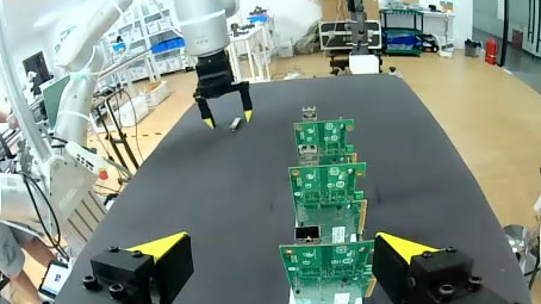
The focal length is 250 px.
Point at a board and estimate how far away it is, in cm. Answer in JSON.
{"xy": [322, 140], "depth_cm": 27.6}
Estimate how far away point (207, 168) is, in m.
0.475
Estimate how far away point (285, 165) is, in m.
0.454
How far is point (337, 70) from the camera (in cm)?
276.8
